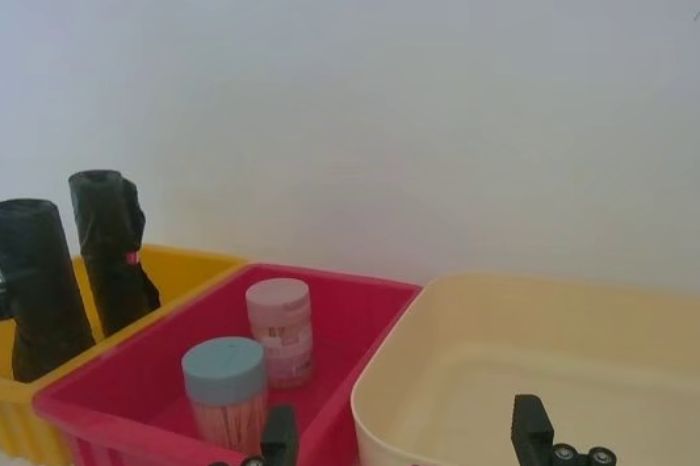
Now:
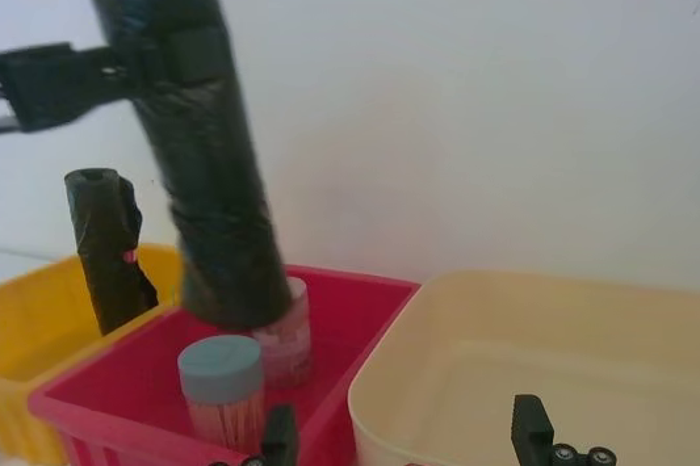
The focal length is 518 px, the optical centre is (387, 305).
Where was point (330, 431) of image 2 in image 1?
[332, 432]
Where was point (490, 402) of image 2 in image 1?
[492, 404]
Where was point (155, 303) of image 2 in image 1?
[158, 305]
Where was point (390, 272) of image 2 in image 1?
[392, 274]
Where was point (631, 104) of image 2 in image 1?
[632, 107]
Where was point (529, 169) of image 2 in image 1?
[531, 172]
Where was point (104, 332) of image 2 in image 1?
[107, 334]
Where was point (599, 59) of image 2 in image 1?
[601, 63]
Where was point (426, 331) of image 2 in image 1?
[427, 333]
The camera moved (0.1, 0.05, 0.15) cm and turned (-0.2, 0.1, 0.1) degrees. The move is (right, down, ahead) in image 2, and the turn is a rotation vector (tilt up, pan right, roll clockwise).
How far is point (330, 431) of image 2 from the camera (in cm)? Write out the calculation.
Match in image 1: (332, 432)
Lens distortion: small
Without the rotation = (332, 432) rotated by (0.2, -0.1, -0.1) degrees = (331, 430)
Parallax in x = 331 - 330 = 1 px, too small to triangulate
Depth by eye ≈ 28.8 cm
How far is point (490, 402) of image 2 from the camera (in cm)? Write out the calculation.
Match in image 1: (492, 404)
Lens distortion: small
Without the rotation = (492, 404) rotated by (0.2, -0.1, -0.1) degrees = (491, 402)
Parallax in x = 491 - 490 = 1 px, too small to triangulate
Depth by eye ≈ 41.3 cm
